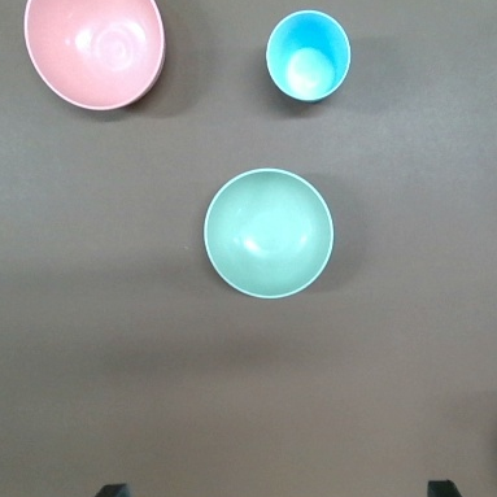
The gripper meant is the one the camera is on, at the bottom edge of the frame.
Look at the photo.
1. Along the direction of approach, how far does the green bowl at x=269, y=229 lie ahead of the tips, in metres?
0.424 m along the approach axis.
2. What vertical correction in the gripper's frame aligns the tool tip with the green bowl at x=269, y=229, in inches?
Go 3.9 in up.
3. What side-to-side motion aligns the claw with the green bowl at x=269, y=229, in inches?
Probably 1.5 in to the left.
